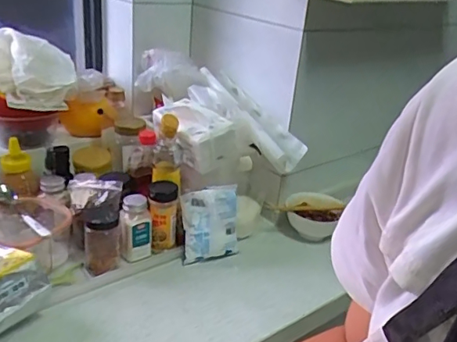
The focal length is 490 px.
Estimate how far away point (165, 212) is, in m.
0.887
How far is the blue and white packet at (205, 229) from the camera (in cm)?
91.5
